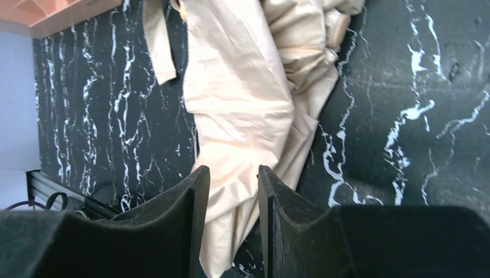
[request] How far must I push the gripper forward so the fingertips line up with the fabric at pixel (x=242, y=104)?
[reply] Looking down the gripper's axis, the fingertips are behind the fabric at pixel (x=242, y=104) by 3.1 in.
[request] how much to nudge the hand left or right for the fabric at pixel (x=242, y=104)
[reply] Relative to the jaws, the side-to-side position of the fabric at pixel (x=242, y=104) is 0.3 in to the right.
